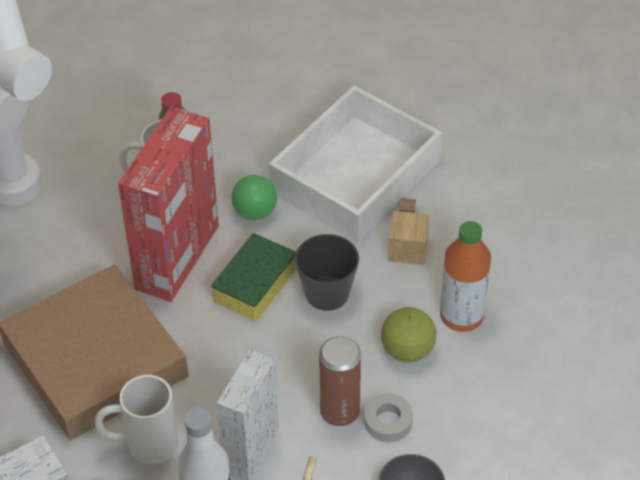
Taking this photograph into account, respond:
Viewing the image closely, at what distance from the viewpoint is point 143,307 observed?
209.4 centimetres

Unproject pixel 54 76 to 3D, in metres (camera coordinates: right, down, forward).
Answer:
(-0.422, -0.260, 2.456)

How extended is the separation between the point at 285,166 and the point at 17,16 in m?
0.535

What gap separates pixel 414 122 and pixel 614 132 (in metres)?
0.317

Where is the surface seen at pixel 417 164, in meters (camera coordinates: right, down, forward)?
(0.143, -0.111, 2.268)

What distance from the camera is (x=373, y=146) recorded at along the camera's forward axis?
2.347 m

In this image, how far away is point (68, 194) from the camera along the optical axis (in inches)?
90.26

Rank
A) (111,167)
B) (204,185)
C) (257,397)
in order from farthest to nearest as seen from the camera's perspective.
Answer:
1. (111,167)
2. (204,185)
3. (257,397)

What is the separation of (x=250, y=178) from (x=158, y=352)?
1.040 feet

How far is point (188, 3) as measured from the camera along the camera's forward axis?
8.419 feet

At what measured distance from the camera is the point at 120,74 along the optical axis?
8.063 feet

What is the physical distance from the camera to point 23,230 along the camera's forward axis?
88.50 inches

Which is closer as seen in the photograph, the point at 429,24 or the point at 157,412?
the point at 157,412

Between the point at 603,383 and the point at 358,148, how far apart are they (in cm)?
53.8

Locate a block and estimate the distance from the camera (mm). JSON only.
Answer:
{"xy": [408, 237], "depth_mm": 2167}

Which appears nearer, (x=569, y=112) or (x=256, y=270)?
(x=256, y=270)

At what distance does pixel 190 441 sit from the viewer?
1775mm

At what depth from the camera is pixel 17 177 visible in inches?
88.89
